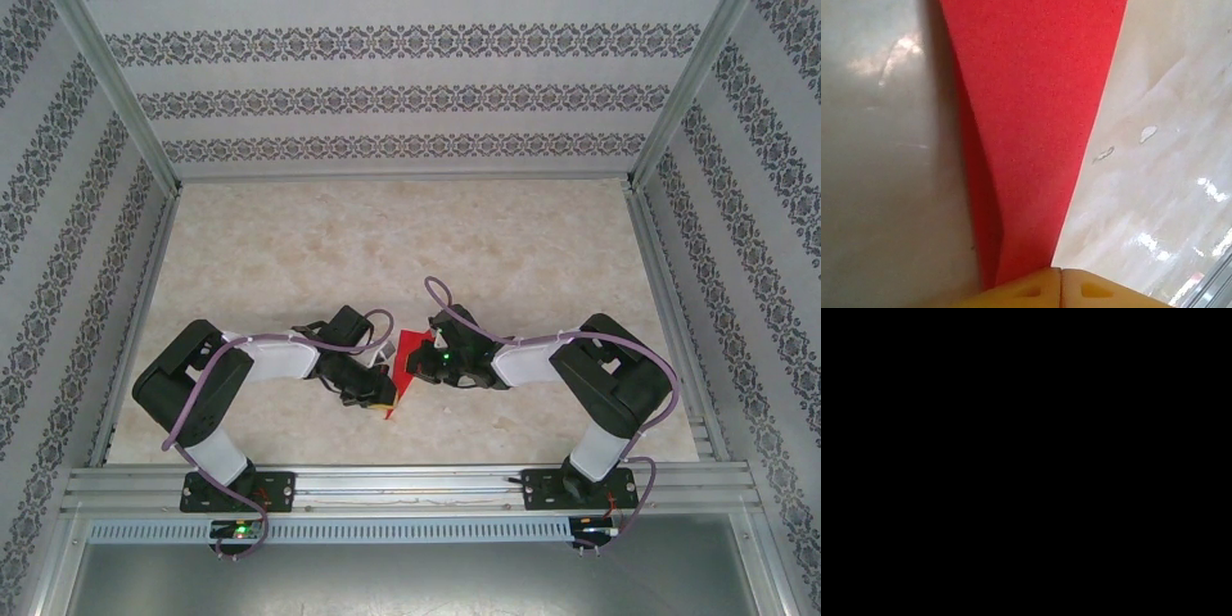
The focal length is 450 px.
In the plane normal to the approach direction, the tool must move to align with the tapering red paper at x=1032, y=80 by 0.5 centimeters left and 4.9 centimeters up.
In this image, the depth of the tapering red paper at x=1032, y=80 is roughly 6.8 centimeters.
